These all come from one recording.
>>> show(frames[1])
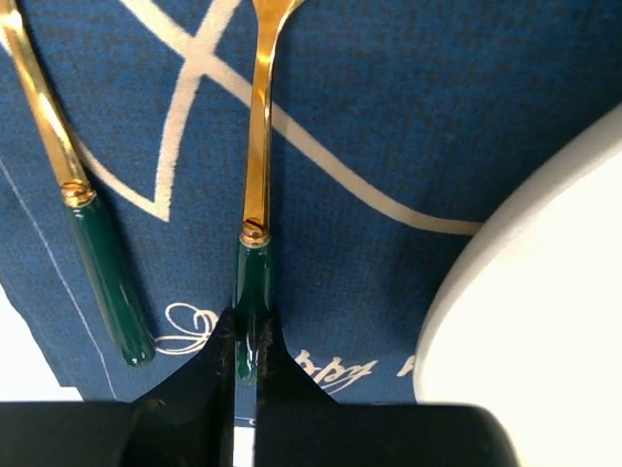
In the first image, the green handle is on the left.
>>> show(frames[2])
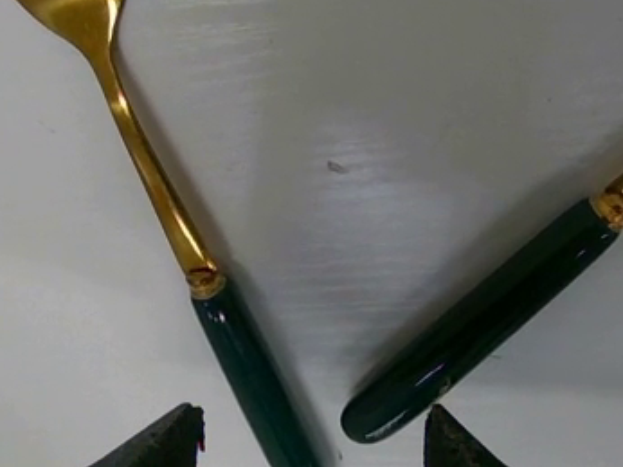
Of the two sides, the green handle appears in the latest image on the right.
